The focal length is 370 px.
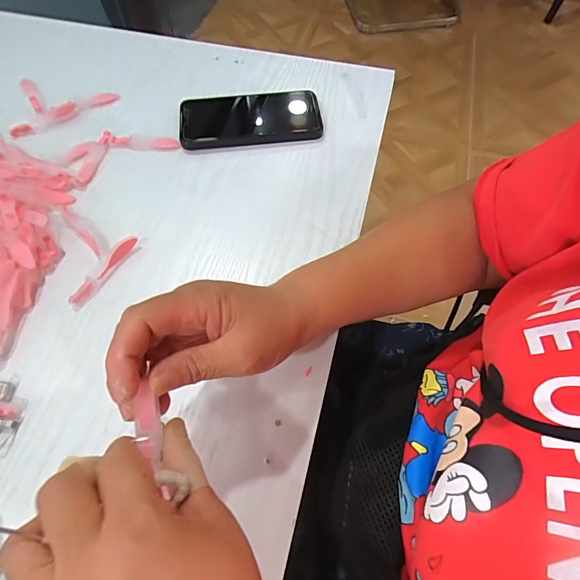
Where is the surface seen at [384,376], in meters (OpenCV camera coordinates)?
(0.093, 0.085, 0.369)

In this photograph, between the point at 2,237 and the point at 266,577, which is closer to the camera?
the point at 266,577

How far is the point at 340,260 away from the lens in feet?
0.941

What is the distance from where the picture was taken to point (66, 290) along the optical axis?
13.31 inches

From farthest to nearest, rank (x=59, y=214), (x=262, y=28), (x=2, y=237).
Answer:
(x=262, y=28), (x=59, y=214), (x=2, y=237)

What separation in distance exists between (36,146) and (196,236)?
0.230 m

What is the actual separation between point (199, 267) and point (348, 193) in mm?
168

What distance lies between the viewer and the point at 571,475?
0.180 m

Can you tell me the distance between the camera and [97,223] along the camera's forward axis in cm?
37.1

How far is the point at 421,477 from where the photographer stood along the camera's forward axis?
272 mm

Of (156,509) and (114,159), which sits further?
(114,159)

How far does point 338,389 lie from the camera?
1.464 feet

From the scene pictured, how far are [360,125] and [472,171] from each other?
1040mm

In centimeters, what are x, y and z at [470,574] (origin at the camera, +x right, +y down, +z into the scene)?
(9.2, 14.5, 19.1)

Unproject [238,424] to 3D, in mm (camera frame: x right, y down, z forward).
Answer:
(-39, 102, 283)

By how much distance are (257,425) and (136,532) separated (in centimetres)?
13.7

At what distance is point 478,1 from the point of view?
1501mm

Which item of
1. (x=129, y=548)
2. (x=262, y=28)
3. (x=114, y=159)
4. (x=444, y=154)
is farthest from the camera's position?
(x=262, y=28)

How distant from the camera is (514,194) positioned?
255mm

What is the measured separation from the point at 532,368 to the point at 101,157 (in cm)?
44.4

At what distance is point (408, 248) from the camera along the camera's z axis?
28.8 centimetres

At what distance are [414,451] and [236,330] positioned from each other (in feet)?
0.570

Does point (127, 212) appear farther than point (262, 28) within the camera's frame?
No
